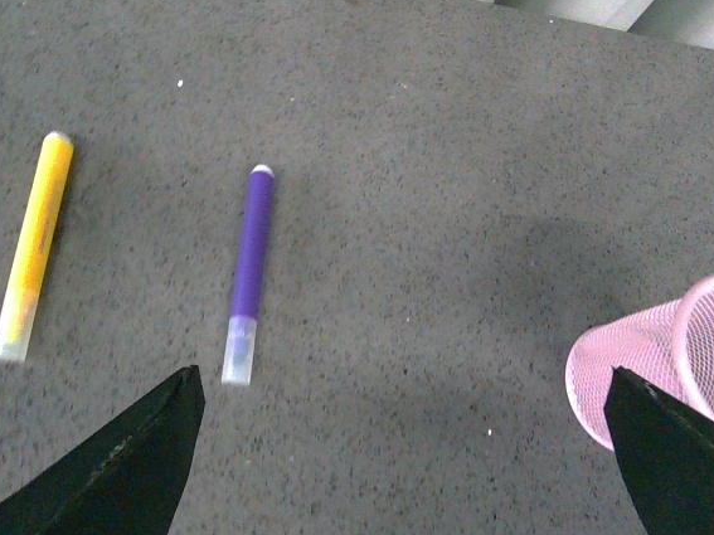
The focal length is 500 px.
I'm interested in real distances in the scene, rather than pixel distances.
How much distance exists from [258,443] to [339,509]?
5.4 centimetres

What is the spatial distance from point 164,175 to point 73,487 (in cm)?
27.2

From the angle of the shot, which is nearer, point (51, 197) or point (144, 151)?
point (51, 197)

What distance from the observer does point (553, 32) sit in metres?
0.424

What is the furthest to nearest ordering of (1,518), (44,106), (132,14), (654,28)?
(654,28), (132,14), (44,106), (1,518)

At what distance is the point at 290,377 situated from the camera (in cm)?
27.8

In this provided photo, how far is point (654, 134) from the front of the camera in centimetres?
40.0

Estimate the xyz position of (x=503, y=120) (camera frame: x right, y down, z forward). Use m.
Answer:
(0.109, -0.109, 0.377)

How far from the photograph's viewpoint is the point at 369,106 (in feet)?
1.175

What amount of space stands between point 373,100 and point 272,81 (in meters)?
0.072

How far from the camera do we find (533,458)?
0.935 ft

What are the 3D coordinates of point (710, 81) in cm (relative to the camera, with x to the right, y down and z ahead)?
(30.6, -16.1, 43.7)

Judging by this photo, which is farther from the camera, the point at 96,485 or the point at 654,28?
the point at 654,28

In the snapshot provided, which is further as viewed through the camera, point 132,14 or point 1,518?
point 132,14

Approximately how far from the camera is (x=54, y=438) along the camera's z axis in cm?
24.4

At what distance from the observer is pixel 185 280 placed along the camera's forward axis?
0.943 feet

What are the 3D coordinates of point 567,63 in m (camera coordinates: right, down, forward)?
(0.171, -0.166, 0.413)

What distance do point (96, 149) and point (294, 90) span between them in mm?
134

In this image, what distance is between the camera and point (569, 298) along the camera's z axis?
329 millimetres

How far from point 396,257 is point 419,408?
9.3 centimetres

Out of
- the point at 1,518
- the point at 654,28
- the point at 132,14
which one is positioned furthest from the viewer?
the point at 654,28

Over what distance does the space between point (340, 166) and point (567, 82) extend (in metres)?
0.208

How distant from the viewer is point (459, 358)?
0.300 metres
